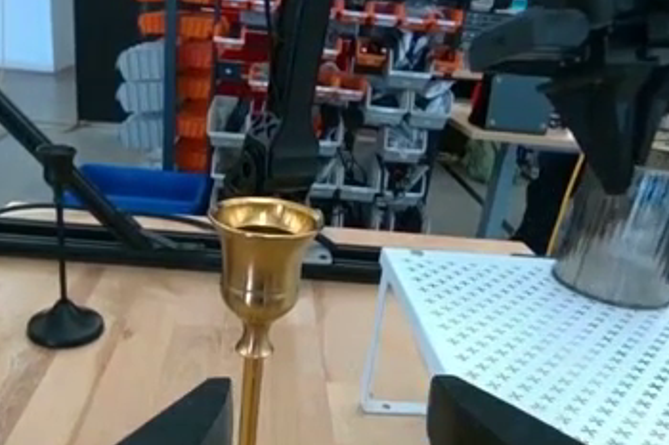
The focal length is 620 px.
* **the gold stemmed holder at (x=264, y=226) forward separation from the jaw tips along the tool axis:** 7.6 cm
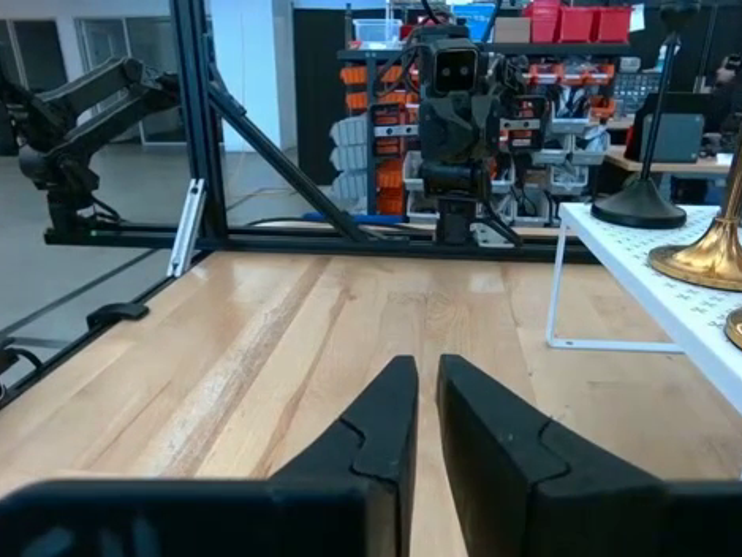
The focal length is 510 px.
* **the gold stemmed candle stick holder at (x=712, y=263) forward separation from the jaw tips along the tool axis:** 16.3 cm
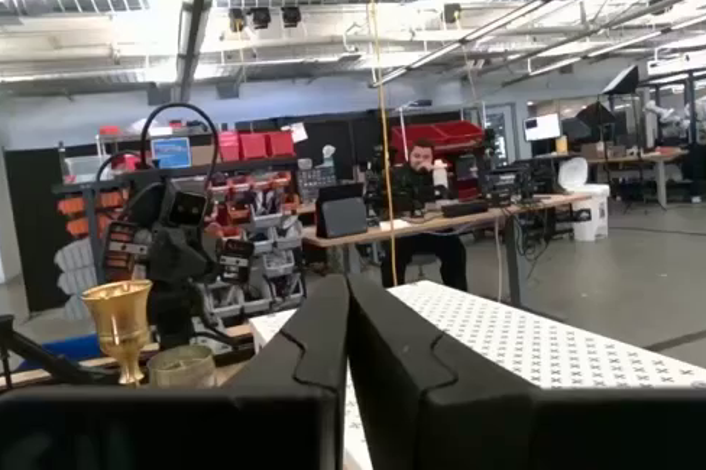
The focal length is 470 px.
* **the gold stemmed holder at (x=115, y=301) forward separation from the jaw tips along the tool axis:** 8.8 cm
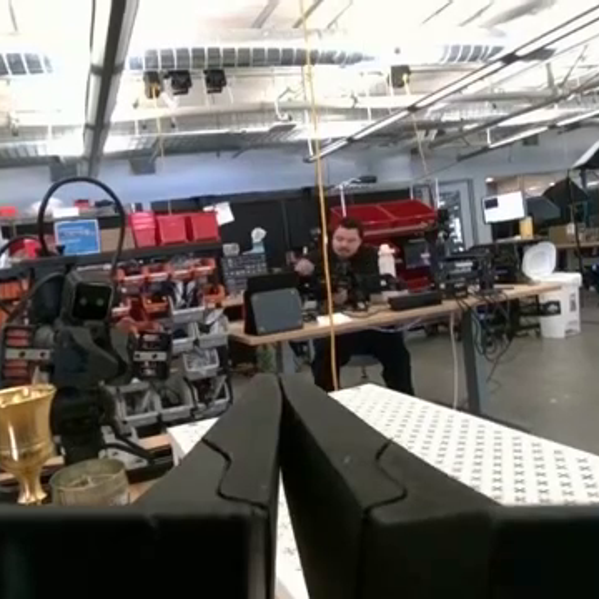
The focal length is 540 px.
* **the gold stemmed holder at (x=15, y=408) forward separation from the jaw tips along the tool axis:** 8.7 cm
